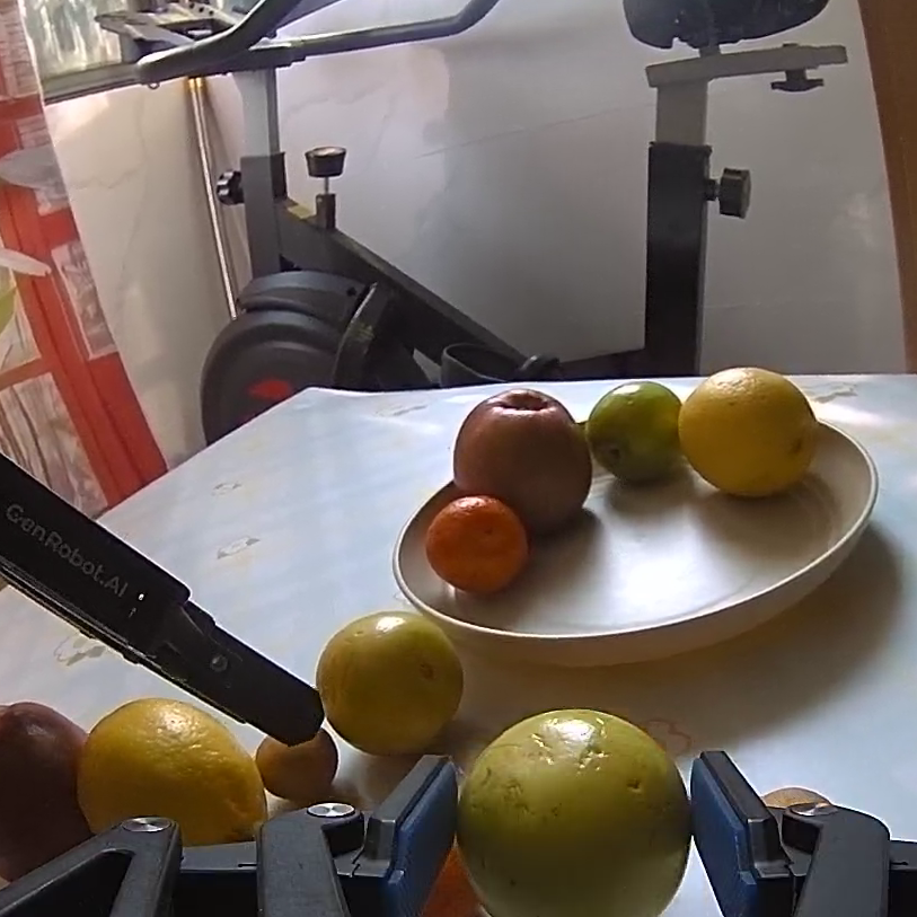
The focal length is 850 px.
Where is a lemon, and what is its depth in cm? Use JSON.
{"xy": [389, 673], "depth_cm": 25.3}
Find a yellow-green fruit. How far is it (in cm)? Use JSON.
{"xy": [571, 811], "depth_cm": 12.2}
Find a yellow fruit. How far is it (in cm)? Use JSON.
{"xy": [158, 755], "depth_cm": 21.8}
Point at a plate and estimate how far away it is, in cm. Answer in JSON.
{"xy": [671, 566], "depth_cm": 32.9}
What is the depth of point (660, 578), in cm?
32.5
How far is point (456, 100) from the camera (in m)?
1.122
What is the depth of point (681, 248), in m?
0.839
